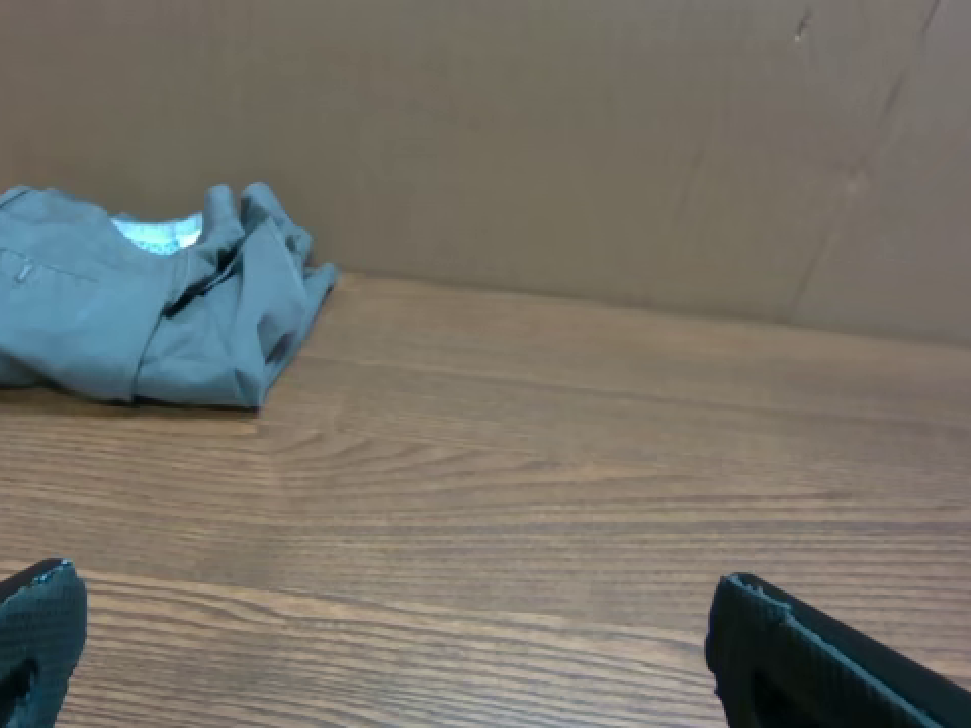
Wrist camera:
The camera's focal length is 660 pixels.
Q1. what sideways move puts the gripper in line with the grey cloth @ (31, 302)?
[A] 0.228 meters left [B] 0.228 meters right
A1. A

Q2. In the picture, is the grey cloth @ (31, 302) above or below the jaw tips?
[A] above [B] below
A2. A

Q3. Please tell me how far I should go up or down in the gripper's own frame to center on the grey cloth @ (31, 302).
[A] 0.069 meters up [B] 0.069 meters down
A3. B

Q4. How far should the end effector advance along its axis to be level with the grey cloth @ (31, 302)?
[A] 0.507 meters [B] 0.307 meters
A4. B

